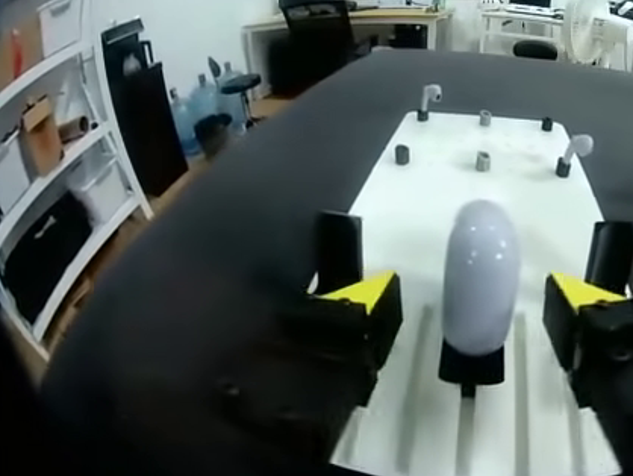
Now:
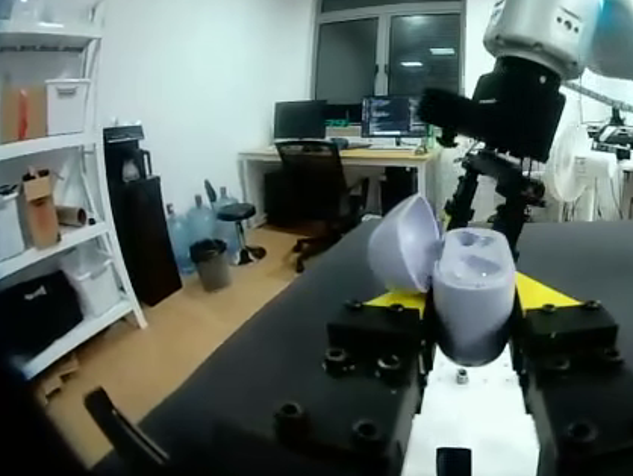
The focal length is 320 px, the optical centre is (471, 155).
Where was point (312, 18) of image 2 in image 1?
out of view
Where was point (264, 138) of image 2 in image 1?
[269, 8]
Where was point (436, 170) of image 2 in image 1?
[447, 27]
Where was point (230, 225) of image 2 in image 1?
[235, 97]
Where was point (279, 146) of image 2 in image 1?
[285, 13]
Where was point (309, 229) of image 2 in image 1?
hidden
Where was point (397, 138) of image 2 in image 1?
out of view
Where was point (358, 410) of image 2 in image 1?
on the gripper
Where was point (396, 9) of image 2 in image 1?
out of view
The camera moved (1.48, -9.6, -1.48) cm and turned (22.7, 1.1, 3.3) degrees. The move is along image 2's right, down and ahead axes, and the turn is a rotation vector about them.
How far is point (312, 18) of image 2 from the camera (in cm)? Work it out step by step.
Same point in image 1: out of view, so can't triangulate
Estimated depth ≈ 298.1 cm
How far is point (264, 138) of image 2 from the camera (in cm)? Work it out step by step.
Same point in image 1: (269, 8)
Lens distortion: too large to triangulate
Estimated depth ≈ 252.8 cm
